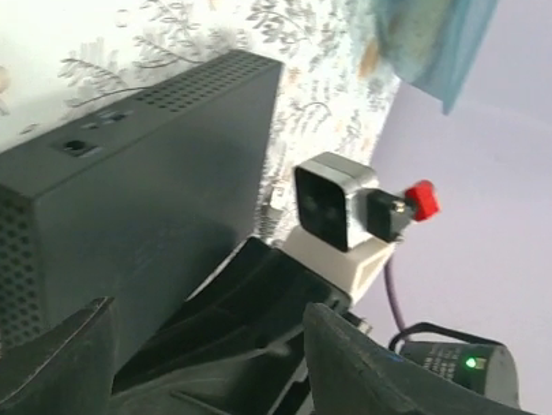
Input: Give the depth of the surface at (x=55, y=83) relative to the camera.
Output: The distance between the lens and the surface at (x=55, y=83) is 159 millimetres.
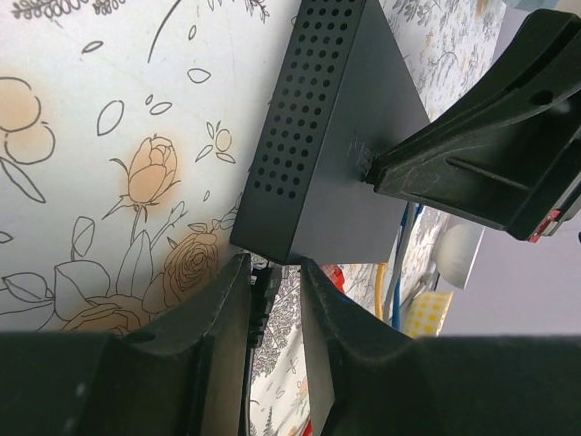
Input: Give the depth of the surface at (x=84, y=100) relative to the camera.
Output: The distance between the lens and the surface at (x=84, y=100) is 83 millimetres.
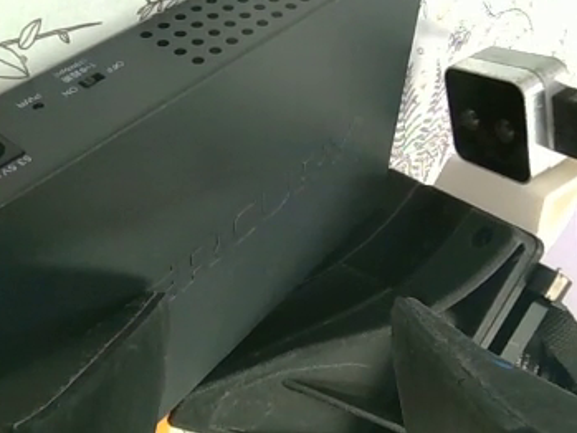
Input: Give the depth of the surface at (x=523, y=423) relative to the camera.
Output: The distance between the lens and the surface at (x=523, y=423) is 76 millimetres.
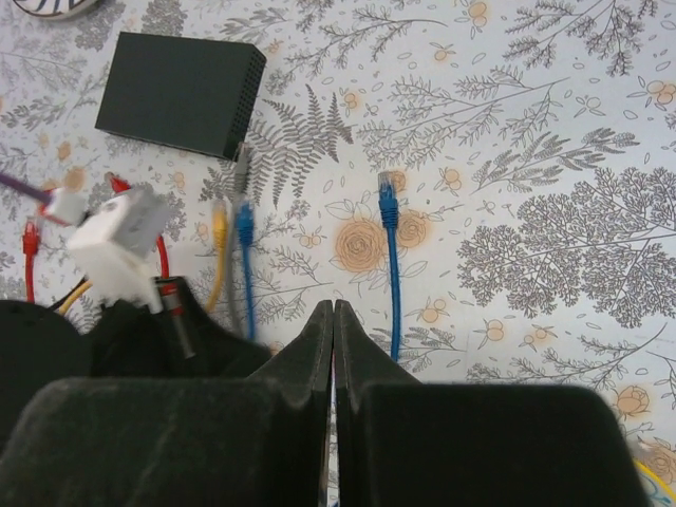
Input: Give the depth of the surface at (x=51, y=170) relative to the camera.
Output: The distance between the lens and the surface at (x=51, y=170) is 461 millimetres.
